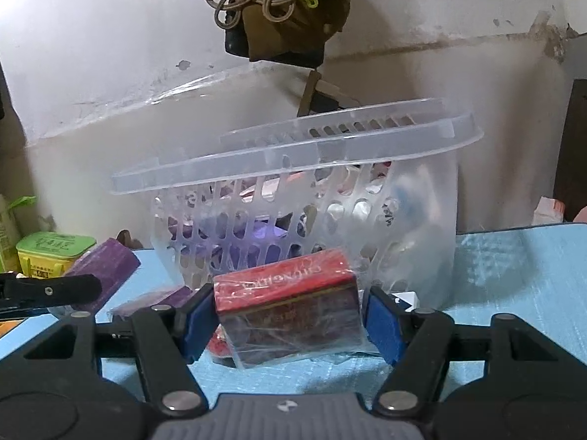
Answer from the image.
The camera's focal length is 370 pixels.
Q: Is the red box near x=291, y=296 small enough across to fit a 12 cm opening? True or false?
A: true
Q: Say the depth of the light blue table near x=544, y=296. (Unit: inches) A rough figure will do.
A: About 8 in.
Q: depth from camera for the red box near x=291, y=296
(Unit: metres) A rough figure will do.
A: About 0.12 m.
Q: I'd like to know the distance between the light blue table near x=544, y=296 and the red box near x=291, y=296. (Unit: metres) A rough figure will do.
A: Best guess: 0.19 m.
